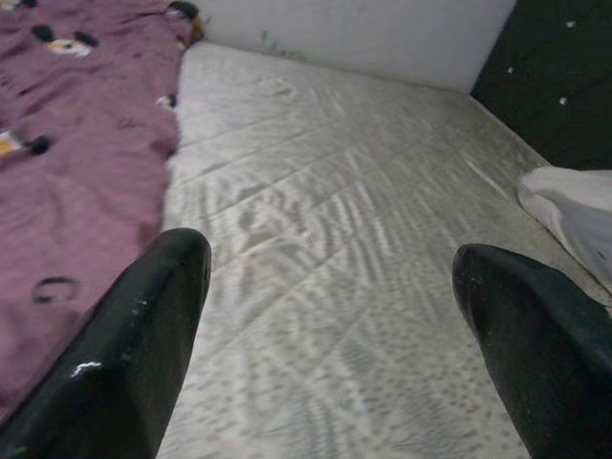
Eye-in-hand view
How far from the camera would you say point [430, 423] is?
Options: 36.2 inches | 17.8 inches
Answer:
17.8 inches
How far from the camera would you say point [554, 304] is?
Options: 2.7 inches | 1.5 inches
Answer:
2.7 inches
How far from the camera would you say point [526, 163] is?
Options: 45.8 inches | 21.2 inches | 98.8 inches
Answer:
45.8 inches
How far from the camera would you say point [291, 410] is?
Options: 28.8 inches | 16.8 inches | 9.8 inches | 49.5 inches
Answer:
16.8 inches
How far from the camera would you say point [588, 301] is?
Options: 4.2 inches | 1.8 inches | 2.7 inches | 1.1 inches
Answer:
2.7 inches
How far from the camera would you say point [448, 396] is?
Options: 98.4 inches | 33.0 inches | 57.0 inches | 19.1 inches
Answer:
19.1 inches
